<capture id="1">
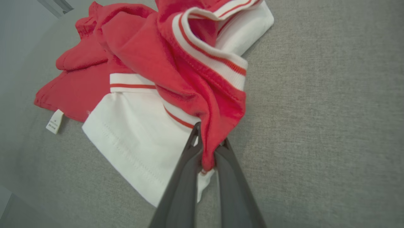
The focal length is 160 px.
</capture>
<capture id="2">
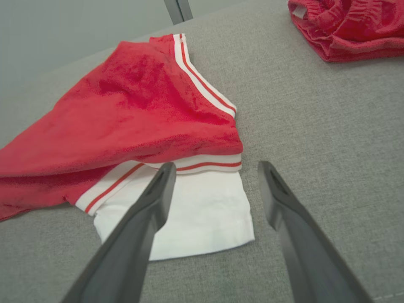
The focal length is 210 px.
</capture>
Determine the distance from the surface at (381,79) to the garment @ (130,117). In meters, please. 0.229 metres
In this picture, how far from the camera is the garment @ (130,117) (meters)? 0.189 metres
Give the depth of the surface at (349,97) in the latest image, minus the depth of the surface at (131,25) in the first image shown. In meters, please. 0.035 metres
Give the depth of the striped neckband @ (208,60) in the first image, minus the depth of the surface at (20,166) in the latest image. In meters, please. -0.095 metres
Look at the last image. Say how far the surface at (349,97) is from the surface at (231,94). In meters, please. 0.107 metres
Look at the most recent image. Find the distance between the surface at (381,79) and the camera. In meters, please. 0.176 metres
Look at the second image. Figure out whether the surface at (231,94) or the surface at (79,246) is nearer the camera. the surface at (79,246)
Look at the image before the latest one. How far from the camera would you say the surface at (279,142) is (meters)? 0.122 metres
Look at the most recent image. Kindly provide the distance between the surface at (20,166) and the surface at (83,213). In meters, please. 0.072 metres
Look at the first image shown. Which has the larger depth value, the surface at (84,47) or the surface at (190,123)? the surface at (84,47)
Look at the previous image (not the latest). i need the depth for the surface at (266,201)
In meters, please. 0.113 metres
